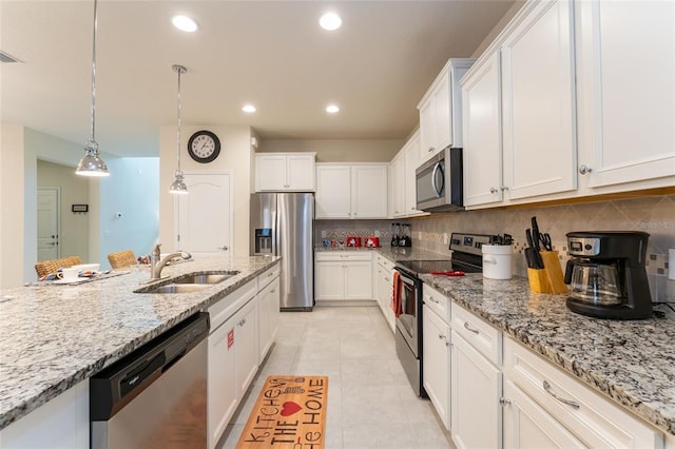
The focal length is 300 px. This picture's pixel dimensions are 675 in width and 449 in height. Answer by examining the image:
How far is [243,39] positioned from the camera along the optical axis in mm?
2348

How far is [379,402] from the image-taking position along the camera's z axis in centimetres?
211

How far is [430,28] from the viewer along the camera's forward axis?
87.9 inches

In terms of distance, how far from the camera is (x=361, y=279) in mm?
4496

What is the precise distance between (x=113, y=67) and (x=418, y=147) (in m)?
3.05

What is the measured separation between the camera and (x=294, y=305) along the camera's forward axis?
4281 millimetres

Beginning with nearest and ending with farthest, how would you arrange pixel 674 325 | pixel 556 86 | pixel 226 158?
pixel 674 325 < pixel 556 86 < pixel 226 158

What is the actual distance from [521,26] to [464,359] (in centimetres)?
160

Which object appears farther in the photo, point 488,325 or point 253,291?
point 253,291

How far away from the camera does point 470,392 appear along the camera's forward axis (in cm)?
135

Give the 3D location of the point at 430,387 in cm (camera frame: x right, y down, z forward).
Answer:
(60, 105, 192)

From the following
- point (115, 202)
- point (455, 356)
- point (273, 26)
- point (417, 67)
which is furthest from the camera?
point (115, 202)

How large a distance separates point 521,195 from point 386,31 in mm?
1631

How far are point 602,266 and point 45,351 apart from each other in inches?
69.3

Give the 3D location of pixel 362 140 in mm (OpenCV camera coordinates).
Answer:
(424, -1435, 5090)

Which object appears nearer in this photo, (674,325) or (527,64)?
(674,325)

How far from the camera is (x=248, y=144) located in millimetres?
4387

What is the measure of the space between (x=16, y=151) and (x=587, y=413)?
663 centimetres

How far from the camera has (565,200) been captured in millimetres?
1369

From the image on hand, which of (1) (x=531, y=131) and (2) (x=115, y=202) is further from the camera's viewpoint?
(2) (x=115, y=202)

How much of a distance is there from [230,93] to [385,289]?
2887 millimetres

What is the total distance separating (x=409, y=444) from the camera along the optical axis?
1701 mm

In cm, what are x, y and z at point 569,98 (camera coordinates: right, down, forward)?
(88, -48, 113)
